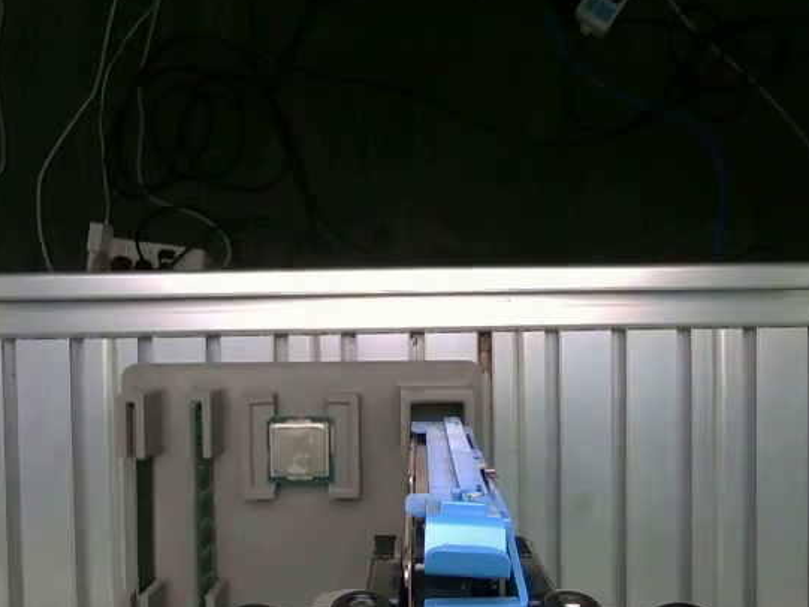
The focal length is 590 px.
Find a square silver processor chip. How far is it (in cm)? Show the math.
Location: (299, 441)
Endpoints: (299, 417), (299, 480)
Size in pixels = 480 − 417 = 63 px
Real size ≈ 3.5 cm
Distance from the camera = focal length × real size ÷ size in pixels = 590 × 3.5 ÷ 63 = 32.8 cm
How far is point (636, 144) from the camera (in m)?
1.181
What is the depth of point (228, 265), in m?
1.167
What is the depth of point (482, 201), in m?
1.176
